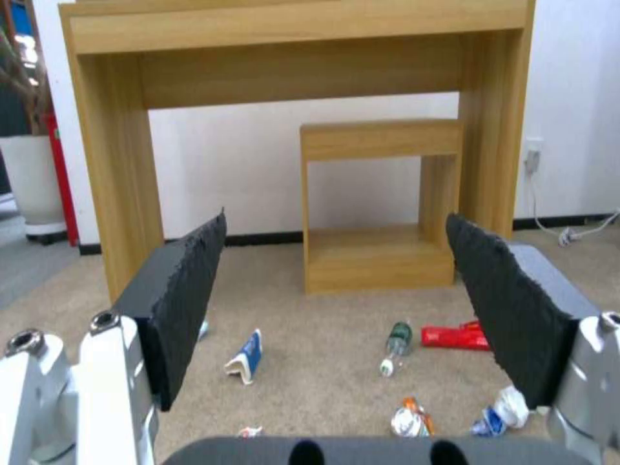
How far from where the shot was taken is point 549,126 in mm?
1564

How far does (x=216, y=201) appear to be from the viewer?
1.648 metres

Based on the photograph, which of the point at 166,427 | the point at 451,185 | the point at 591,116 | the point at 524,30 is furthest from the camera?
the point at 591,116

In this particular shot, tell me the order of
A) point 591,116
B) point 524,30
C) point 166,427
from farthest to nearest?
point 591,116 → point 524,30 → point 166,427

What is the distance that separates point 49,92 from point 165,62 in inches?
44.77

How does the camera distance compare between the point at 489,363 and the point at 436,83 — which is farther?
the point at 436,83

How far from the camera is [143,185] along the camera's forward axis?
1.234 metres

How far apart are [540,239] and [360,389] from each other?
4.264 feet

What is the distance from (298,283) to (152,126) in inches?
38.61

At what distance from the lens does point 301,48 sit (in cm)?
122.6

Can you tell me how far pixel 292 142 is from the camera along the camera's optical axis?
158.9 cm

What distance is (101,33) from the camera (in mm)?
898

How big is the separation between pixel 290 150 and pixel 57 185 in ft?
4.616

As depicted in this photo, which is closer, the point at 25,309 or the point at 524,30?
the point at 524,30

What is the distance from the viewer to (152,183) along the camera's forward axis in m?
1.314

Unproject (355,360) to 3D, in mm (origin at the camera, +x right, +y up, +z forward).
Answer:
(127, -275, 886)

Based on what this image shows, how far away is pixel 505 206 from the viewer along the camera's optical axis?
1.005 meters

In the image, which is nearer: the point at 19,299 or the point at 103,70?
the point at 103,70

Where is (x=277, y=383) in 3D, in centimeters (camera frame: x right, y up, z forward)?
(-9.1, -30.3, 82.3)

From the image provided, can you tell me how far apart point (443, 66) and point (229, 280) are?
1113 millimetres

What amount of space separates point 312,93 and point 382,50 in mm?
305

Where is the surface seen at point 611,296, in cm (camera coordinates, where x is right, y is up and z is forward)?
(107.7, -17.1, 110.0)

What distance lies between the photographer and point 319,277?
3.967ft
